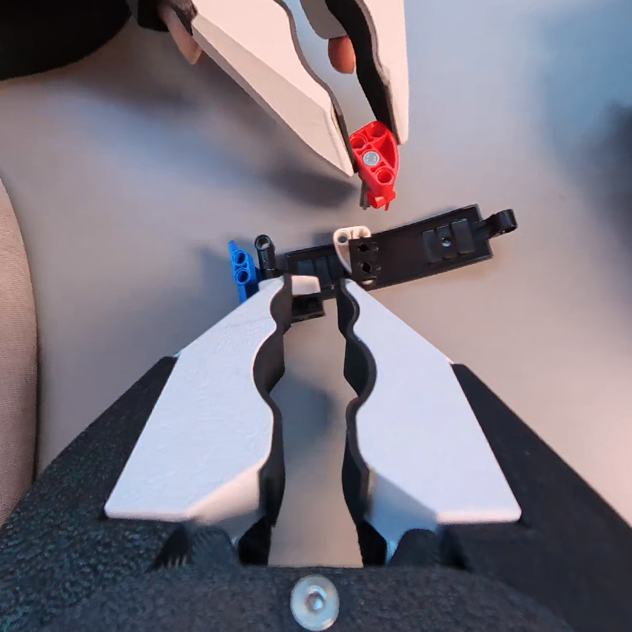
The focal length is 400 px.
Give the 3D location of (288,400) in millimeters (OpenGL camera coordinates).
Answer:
(-12, -37, -174)

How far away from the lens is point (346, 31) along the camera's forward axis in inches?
5.80

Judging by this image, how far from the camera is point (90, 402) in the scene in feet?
0.63

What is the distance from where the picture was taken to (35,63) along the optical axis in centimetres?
23.5

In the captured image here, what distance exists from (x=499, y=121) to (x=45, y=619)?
0.21m

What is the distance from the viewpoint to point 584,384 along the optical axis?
5.97 inches

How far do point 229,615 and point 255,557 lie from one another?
0.13 meters

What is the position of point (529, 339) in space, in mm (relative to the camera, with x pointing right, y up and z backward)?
(84, -10, -159)

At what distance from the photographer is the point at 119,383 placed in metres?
0.19

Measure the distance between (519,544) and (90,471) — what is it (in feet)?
0.23

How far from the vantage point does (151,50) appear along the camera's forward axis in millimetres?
227

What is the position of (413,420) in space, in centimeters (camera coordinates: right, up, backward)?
(1.9, -2.1, -7.9)

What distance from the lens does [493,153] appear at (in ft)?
0.58

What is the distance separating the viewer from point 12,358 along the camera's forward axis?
191 millimetres

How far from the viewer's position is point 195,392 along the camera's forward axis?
0.281ft
